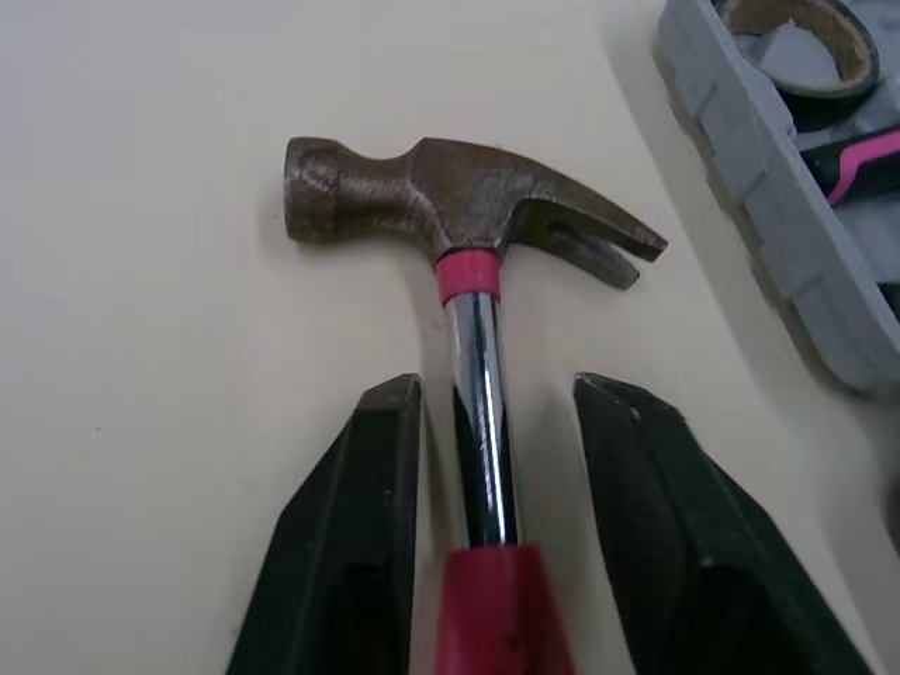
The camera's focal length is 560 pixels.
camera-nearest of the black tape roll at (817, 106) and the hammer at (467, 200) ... the hammer
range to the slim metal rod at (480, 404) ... 95 mm
